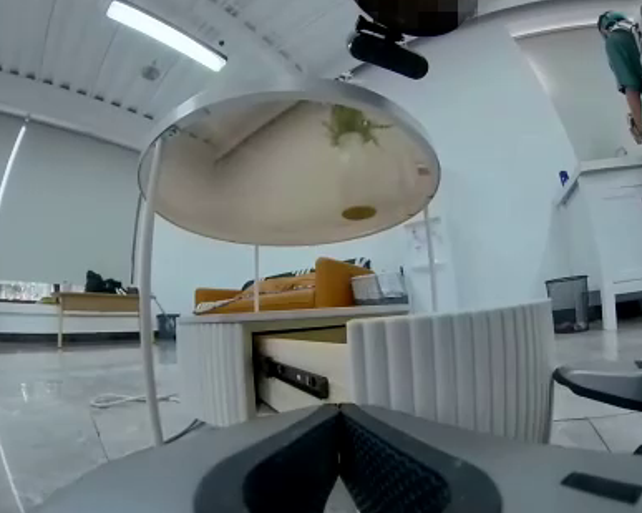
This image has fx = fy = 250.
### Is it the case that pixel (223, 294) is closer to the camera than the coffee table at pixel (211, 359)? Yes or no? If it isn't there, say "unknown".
No

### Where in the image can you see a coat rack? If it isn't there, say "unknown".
unknown

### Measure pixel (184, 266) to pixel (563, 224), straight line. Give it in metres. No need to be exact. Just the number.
3.9

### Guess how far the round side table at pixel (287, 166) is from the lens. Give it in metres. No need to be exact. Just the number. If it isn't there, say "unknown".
0.4

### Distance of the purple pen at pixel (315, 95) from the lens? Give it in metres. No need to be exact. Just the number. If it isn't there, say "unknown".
unknown

